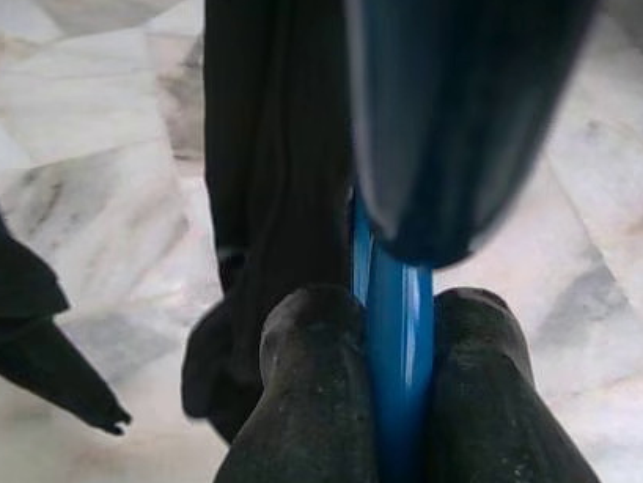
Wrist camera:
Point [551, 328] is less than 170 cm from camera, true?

Yes.

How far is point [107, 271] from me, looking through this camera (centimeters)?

92.5 cm.

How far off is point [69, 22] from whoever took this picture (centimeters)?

116.2 cm.

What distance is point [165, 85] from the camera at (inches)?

43.4 in.

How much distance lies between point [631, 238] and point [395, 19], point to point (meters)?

1.042 m.

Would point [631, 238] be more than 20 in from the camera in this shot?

Yes.

